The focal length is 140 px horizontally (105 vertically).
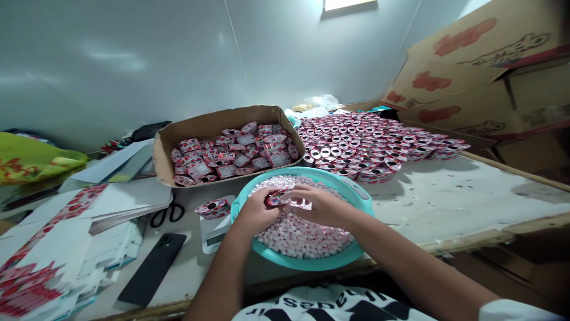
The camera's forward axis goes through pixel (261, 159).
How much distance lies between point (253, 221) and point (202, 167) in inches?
15.63

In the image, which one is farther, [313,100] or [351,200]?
[313,100]

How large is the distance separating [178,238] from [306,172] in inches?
18.27

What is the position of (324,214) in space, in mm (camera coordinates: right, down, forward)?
(110, 127, 245)

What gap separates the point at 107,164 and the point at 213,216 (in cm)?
70.6

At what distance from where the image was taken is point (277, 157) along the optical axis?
0.548 metres

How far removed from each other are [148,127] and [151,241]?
3.295 feet

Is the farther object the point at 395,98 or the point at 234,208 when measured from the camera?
the point at 395,98

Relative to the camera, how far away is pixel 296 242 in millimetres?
275

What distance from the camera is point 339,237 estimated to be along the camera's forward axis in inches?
10.89

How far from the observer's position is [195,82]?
141.1 centimetres

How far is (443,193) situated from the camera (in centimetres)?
40.7

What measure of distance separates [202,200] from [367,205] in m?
0.527

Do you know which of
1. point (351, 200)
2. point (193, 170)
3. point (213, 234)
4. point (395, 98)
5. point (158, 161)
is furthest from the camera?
point (395, 98)

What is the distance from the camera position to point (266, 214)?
10.99 inches

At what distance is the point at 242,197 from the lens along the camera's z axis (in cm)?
39.2

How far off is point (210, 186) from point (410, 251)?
585mm

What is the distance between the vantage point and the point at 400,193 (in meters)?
0.427

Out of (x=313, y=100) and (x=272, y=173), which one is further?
(x=313, y=100)

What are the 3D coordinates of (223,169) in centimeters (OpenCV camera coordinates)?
(-15.7, 5.7, 58.3)

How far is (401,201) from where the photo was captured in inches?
15.98

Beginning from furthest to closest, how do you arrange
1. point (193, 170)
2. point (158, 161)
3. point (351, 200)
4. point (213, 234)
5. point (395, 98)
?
point (395, 98) > point (193, 170) > point (158, 161) > point (213, 234) > point (351, 200)

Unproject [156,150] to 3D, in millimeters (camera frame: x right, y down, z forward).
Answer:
(-395, -42, 528)
